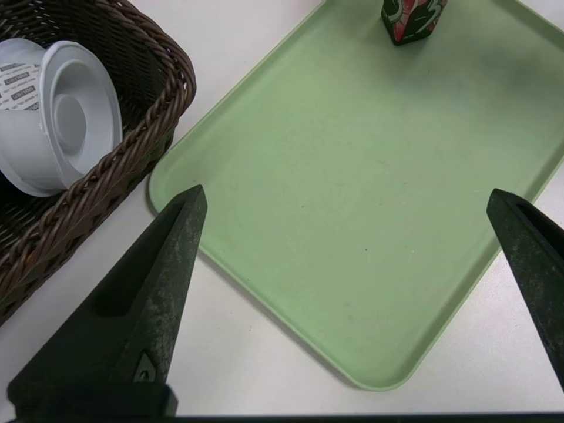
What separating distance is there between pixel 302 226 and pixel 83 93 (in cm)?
19.4

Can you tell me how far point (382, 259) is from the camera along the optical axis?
313 mm

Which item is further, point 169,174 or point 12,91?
point 169,174

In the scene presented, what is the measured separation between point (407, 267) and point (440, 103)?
15.9 centimetres

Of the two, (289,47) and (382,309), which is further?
(289,47)

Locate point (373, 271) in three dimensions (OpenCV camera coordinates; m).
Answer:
(0.078, 0.050, 0.311)

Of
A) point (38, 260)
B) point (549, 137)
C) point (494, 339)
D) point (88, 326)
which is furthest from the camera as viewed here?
point (549, 137)

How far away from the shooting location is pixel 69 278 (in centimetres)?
32.8

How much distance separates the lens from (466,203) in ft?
1.049

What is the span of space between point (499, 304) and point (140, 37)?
13.30 inches

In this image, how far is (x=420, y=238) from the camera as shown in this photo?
31.5cm

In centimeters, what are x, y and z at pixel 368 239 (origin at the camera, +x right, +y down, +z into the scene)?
(7.5, 2.4, 31.8)

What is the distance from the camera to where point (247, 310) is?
12.27 inches

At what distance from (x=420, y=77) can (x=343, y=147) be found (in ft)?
0.349

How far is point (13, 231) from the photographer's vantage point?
1.067 ft

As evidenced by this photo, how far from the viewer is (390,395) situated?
0.945ft

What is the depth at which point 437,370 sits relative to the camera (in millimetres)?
290

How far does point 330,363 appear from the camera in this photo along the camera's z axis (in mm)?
296

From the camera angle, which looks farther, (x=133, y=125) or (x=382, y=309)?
(x=133, y=125)

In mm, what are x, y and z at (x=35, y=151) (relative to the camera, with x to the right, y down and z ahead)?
(-150, -36, 246)

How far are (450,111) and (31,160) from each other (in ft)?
1.089

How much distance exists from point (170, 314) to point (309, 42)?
0.339 m

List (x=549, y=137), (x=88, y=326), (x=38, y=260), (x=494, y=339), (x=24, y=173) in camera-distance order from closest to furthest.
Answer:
(x=88, y=326)
(x=38, y=260)
(x=24, y=173)
(x=494, y=339)
(x=549, y=137)
